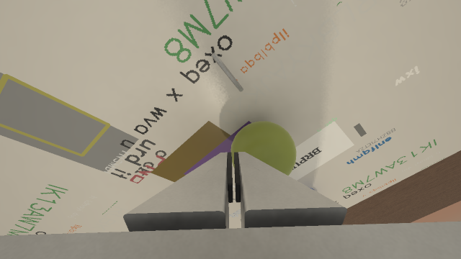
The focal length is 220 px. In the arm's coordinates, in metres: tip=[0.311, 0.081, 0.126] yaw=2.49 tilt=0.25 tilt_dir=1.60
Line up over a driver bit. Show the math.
Driver bit: at (227, 71)
Going straight down, the gripper lands at: (207, 54)
Error right in the image ~ 0.015 m
Error up in the image ~ -0.015 m
Image right, in the arm's axes = (cos(yaw), sin(yaw)) = (cos(2.49), sin(2.49)) = (-0.795, 0.606)
Image up, in the arm's axes = (-sin(yaw), cos(yaw)) = (-0.606, -0.795)
Move = error right * image right + error up * image up = 0.015 * (-0.795, 0.606) + (-0.015) * (-0.606, -0.795) = (-0.003, 0.021) m
Goal = tip + move = (0.311, 0.081) + (-0.003, 0.021) = (0.308, 0.102) m
Length of the move = sqrt((-0.003)**2 + 0.021**2) = 0.021 m
Already lined up (within 0.02 m)? 0.021 >= 0.02, so no
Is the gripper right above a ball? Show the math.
Ball: at (266, 145)
Going straight down, the gripper lands at: (207, 54)
Error right in the image ~ 0.042 m
Error up in the image ~ -0.068 m
Image right, in the arm's axes = (cos(yaw), sin(yaw)) = (cos(2.49), sin(2.49)) = (-0.795, 0.606)
Image up, in the arm's axes = (-sin(yaw), cos(yaw)) = (-0.606, -0.795)
Move = error right * image right + error up * image up = 0.042 * (-0.795, 0.606) + (-0.068) * (-0.606, -0.795) = (0.008, 0.080) m
Goal = tip + move = (0.311, 0.081) + (0.008, 0.080) = (0.319, 0.161) m
Length of the move = sqrt(0.008**2 + 0.080**2) = 0.080 m
Lined up (within 0.02 m)? 0.080 >= 0.02, so no
